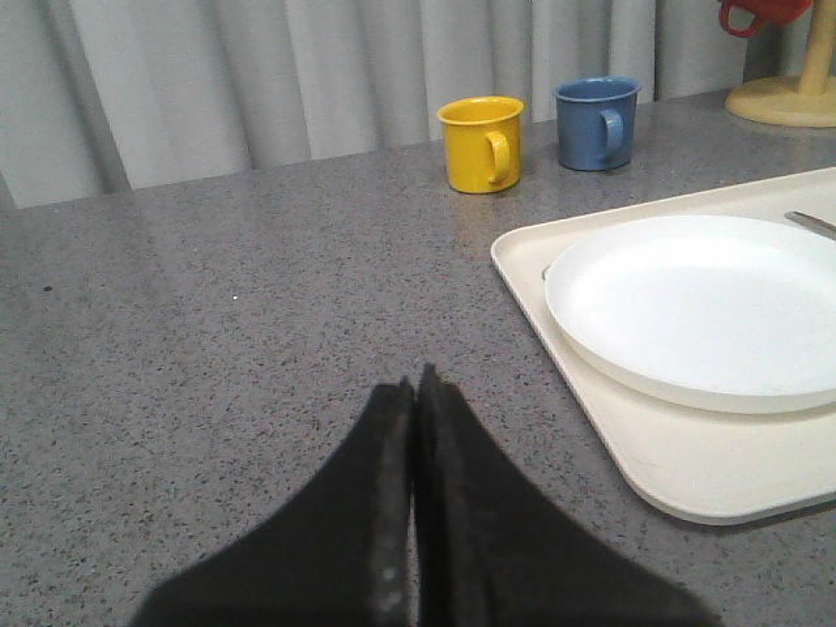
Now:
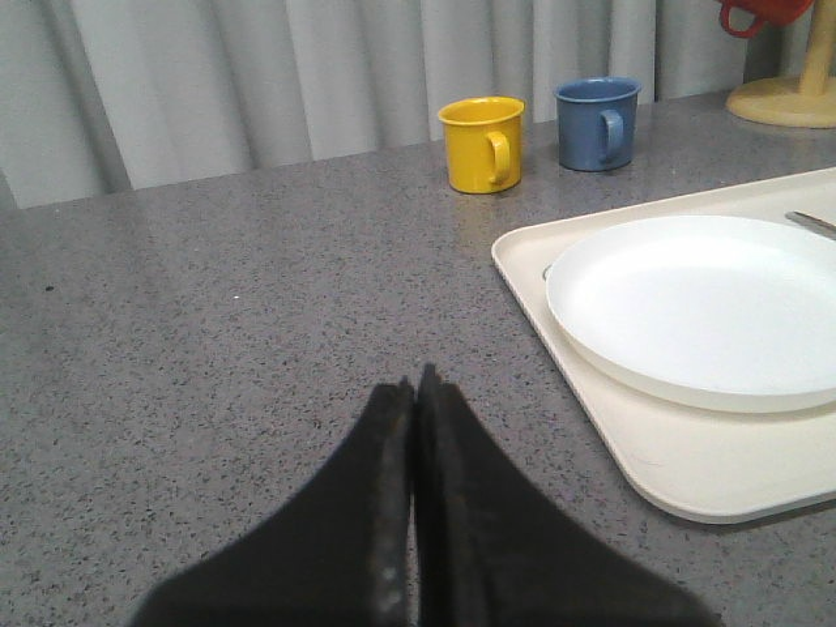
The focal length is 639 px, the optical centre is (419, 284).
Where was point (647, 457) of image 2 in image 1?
[646, 458]
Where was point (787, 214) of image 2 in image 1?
[786, 214]
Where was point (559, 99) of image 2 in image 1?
[559, 99]
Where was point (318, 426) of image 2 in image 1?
[316, 427]
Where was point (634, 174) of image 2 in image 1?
[633, 173]
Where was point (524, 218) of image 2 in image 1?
[523, 218]
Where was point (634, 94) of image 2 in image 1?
[633, 94]
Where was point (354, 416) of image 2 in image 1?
[353, 416]
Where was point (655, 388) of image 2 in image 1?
[654, 389]
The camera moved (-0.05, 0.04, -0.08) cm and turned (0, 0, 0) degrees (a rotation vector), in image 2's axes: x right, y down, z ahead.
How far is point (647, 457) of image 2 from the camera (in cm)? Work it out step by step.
Match in image 1: (646, 458)
Lens distortion: small
With the camera's turn undone = (646, 458) rotated by (0, 0, 0) degrees = (646, 458)
Disparity in x = 646 - 647 = -1 px, too small to triangulate
Depth by eye ~ 29.0 cm
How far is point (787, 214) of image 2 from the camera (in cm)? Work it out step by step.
Match in image 1: (786, 214)
Lens distortion: small
With the camera's turn undone = (786, 214) rotated by (0, 0, 0) degrees = (786, 214)
Disparity in x = 786 - 787 = -1 px, too small to triangulate
Depth by eye ~ 47.3 cm
